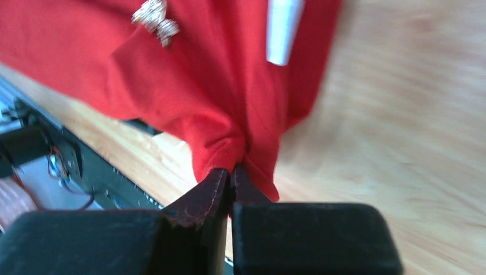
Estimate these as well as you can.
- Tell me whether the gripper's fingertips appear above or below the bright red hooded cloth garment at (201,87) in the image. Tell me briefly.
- In the image, the gripper's fingertips are below the bright red hooded cloth garment at (201,87).
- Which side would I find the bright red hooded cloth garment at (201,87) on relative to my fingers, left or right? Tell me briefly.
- I'd say left.
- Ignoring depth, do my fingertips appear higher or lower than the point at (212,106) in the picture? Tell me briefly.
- The fingertips are lower in the picture.
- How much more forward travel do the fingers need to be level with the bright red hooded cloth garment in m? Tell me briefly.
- Approx. 0.046 m.
